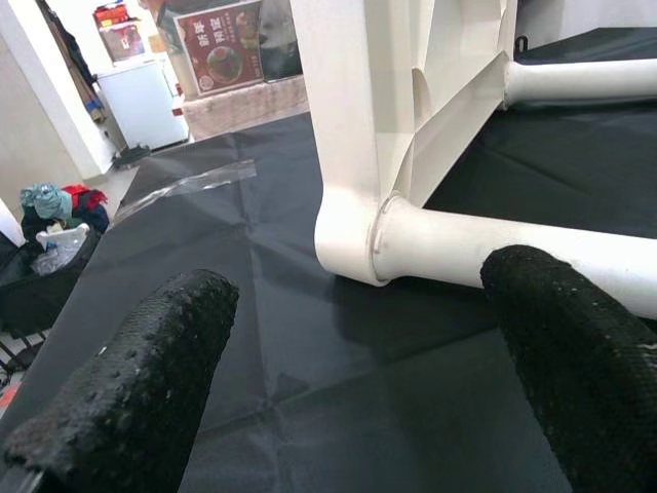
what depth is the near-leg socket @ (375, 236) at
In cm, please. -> Estimated at 21.6 cm.
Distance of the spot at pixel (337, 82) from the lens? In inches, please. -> Depth: 7.5 in.
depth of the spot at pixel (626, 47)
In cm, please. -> That's 59.6 cm.
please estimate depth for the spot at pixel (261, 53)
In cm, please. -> About 102.9 cm from the camera.
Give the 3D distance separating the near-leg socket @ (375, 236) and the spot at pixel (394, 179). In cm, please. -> I get 3.3 cm.
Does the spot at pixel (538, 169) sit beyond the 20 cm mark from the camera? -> yes
